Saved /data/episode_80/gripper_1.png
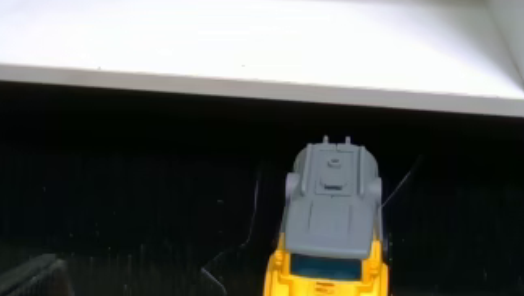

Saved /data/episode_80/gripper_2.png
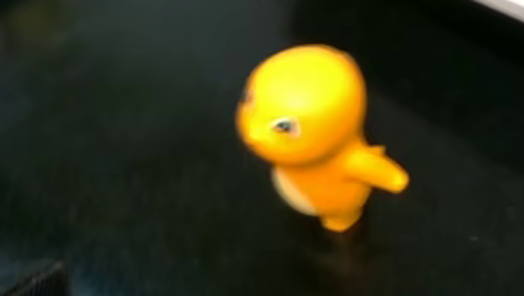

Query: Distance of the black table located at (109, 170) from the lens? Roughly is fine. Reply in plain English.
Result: It's about 427mm away.
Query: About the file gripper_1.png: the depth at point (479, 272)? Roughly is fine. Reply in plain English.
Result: That's 296mm.
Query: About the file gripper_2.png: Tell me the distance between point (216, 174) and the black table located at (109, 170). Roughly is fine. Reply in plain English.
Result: Estimated: 89mm.
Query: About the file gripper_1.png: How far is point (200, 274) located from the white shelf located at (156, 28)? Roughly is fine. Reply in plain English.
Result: 173mm or so.
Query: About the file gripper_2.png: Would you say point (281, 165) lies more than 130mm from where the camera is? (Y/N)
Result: Y
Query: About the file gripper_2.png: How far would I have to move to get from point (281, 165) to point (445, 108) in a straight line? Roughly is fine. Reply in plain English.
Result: I get 187mm.
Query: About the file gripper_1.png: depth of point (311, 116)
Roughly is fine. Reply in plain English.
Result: 439mm from the camera.
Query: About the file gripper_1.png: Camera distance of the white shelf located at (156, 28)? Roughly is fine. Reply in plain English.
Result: Around 371mm.
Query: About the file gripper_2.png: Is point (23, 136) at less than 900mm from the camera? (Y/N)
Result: Y
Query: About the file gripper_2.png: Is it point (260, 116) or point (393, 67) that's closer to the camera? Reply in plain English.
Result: Point (260, 116), I think.
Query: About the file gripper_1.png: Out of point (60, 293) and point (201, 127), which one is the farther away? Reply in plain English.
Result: Farther: point (201, 127)
